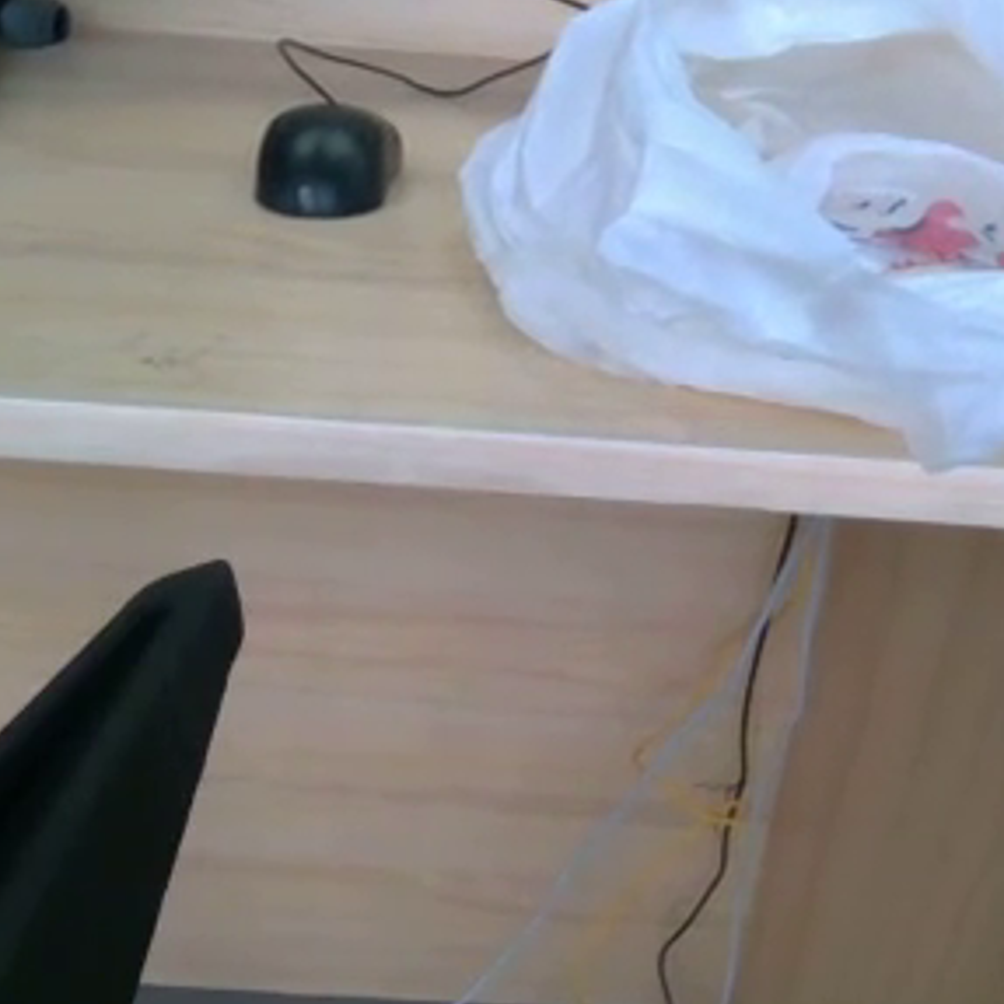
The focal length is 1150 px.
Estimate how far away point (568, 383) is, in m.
0.33
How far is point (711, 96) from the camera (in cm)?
46.6
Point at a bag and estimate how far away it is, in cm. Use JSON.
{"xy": [932, 215], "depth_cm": 46.4}
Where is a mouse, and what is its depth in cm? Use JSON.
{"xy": [334, 145], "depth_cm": 44.2}
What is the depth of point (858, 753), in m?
0.76
